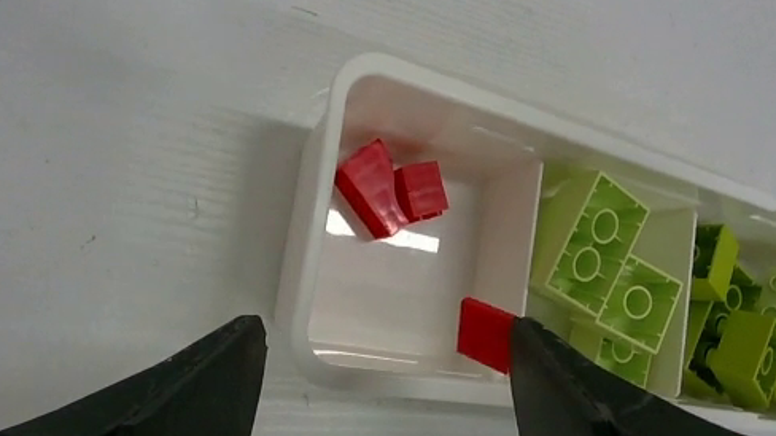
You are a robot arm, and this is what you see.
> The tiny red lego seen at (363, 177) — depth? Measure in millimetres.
Roughly 224 millimetres from the viewpoint.
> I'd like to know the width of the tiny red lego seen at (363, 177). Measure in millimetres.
roughly 19 millimetres
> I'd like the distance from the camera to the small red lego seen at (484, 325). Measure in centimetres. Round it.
Somewhere near 16 centimetres.
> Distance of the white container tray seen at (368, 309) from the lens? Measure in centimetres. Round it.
I'd say 24 centimetres.
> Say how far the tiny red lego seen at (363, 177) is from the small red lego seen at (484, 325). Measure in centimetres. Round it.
Around 9 centimetres, point to point.
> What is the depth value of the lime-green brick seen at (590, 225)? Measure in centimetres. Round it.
Looks like 23 centimetres.
